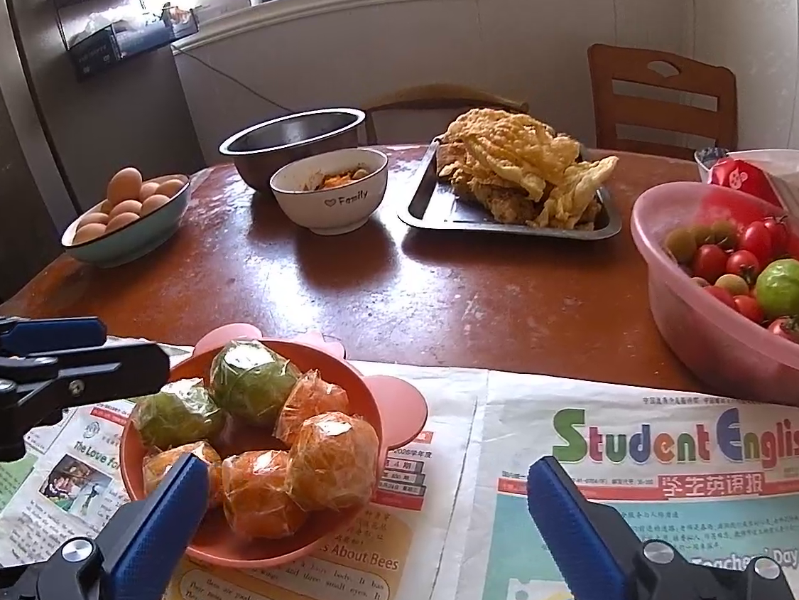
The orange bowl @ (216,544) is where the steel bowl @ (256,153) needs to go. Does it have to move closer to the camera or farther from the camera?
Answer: Closer
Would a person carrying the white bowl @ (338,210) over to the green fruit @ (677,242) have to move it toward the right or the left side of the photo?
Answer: Right
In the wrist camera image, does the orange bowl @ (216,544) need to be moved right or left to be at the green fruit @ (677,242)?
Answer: Right
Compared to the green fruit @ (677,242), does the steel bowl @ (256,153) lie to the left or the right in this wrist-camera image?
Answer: Left
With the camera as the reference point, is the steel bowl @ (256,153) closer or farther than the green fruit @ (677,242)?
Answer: Farther
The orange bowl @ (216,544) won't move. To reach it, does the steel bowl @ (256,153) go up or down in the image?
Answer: Down
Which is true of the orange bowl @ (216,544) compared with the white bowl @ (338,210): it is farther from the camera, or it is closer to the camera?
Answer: Closer
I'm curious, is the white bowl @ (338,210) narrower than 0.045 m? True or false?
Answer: False
